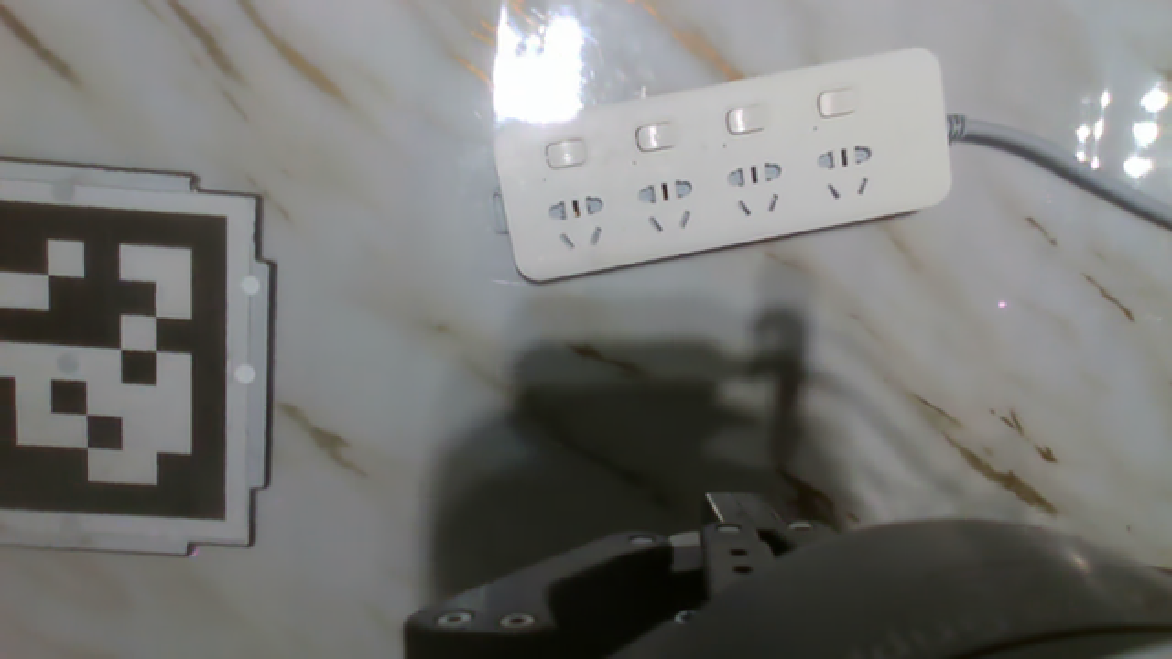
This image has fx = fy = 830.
- What gripper opening do I need for the power strip at (x=795, y=152)? A rough figure will do.
- 7 cm.
- How long is the power strip at (x=795, y=152)? A rough figure will do.
- 21 cm.
- In this picture, how far from the camera is the power strip at (x=795, y=152)? A rough figure will do.
- 38 cm.
